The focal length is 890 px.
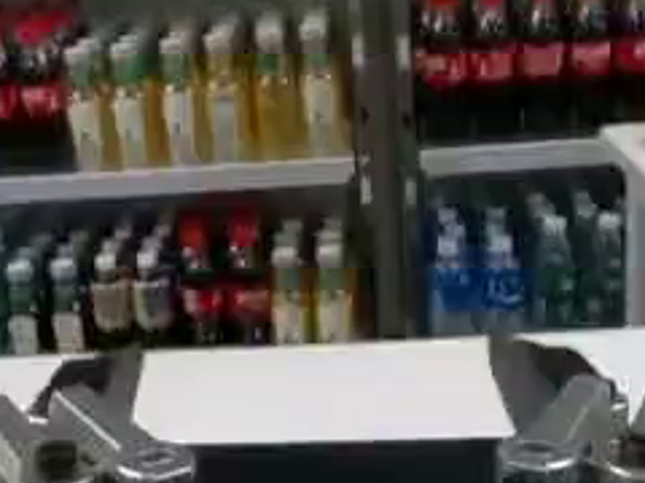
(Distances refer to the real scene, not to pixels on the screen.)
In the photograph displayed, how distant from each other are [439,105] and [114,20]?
0.634 m

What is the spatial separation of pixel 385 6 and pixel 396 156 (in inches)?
8.32

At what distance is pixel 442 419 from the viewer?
515 millimetres

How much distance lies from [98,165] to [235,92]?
245 millimetres

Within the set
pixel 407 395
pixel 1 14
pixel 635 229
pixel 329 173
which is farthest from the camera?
pixel 1 14

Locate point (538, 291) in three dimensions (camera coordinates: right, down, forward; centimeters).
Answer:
(32.9, 7.4, 137.8)

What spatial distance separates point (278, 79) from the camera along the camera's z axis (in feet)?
4.360

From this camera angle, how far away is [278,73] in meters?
1.329

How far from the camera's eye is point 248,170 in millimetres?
1330

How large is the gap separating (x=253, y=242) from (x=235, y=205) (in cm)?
16.0

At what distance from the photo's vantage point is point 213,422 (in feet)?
1.740

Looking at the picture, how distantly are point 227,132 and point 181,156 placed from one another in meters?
0.081

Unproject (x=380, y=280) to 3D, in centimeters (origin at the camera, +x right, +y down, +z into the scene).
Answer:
(8.5, 5.6, 135.0)

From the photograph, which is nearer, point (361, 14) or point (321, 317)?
point (361, 14)

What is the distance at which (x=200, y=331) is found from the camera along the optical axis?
1431 millimetres

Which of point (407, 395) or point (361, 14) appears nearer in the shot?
point (407, 395)

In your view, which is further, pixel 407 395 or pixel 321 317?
pixel 321 317

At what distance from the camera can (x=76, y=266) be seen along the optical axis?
1.436m

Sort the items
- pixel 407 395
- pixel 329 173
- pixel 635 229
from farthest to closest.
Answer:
pixel 329 173 → pixel 635 229 → pixel 407 395

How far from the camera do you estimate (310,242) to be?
1.482 meters

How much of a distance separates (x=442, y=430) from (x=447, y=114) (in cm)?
88.1

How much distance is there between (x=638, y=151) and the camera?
3.342 ft

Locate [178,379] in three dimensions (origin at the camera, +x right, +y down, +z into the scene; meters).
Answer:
(-0.093, 0.088, 0.579)
